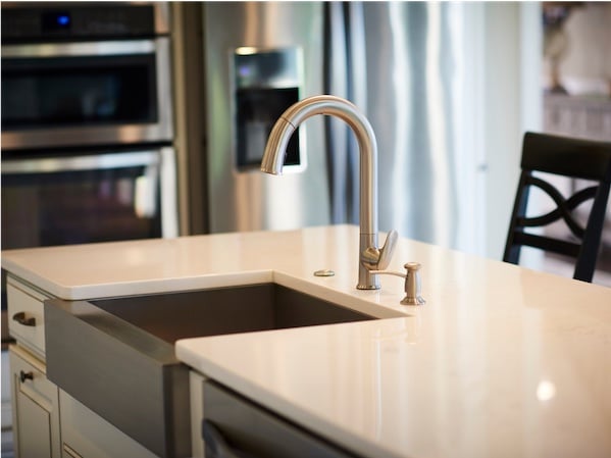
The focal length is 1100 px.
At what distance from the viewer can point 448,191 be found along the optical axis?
427 centimetres

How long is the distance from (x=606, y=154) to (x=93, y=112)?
1908 mm

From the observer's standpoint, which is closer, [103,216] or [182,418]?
[182,418]

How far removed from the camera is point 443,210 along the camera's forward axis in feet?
14.0

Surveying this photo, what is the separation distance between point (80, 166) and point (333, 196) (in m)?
0.91

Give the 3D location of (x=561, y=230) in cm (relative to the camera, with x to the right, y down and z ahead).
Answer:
(170, 1, 734)

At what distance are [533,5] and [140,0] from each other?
179 cm

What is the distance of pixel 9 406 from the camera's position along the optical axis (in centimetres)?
364

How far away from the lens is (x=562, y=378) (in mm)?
1415

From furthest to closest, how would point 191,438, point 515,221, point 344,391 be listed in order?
1. point 515,221
2. point 191,438
3. point 344,391

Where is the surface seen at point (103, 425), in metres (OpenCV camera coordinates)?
(-0.35, 0.34, 1.92)

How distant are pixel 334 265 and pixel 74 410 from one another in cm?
59

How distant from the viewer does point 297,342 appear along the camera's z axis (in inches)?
63.2

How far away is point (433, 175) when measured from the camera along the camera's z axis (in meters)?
4.21

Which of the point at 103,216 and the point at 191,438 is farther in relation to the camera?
the point at 103,216

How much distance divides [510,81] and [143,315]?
9.14 ft

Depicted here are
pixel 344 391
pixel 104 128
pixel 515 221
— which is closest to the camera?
pixel 344 391

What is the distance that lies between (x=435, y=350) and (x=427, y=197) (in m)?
2.68

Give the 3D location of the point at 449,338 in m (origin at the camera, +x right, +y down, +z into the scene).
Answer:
(0.21, 0.16, 1.63)

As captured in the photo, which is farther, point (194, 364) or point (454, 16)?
point (454, 16)

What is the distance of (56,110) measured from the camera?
12.3ft

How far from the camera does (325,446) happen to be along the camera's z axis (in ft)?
4.03

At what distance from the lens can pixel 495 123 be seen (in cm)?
455
